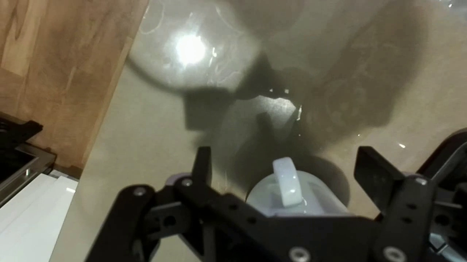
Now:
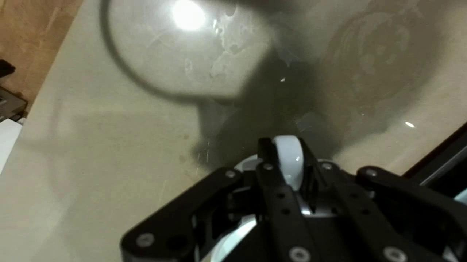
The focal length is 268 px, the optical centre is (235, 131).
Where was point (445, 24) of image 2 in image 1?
[393, 80]
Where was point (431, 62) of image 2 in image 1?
[389, 109]
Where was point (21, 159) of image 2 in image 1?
[71, 230]
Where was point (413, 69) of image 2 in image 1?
[375, 116]
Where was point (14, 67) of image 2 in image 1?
[41, 126]
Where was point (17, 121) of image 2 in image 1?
[49, 174]
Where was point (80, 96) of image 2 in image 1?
[112, 176]
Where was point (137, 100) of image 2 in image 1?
[156, 173]
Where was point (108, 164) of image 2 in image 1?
hidden
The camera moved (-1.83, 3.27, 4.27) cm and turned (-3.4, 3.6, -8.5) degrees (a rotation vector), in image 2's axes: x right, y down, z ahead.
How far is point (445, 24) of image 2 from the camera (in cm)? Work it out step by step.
Same point in image 1: (393, 80)
Lens distortion: small
Corrected for the turn = (393, 80) rotated by (3.4, -3.6, 8.5) degrees = (379, 88)
Parallax in x = 379 − 445 = -66 px
Pixels from centre = 379 − 235 = 144 px
Depth = (focal length × move right − pixels from centre × move ahead) ÷ parallax = (268 × (-1.83) − 144 × 4.27) ÷ (-66) = (-490.44 − 614.88) ÷ (-66) = -1105.32 ÷ (-66) = 16.7 cm
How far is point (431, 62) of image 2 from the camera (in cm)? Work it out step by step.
Same point in image 1: (389, 109)
Lens distortion: small
Corrected for the turn = (389, 109) rotated by (3.4, -3.6, 8.5) degrees = (371, 115)
Parallax in x = 371 − 431 = -60 px
Pixels from centre = 371 − 235 = 136 px
Depth = (focal length × move right − pixels from centre × move ahead) ÷ parallax = (268 × (-1.83) − 136 × 4.27) ÷ (-60) = (-490.44 − 580.72) ÷ (-60) = -1071.16 ÷ (-60) = 17.9 cm
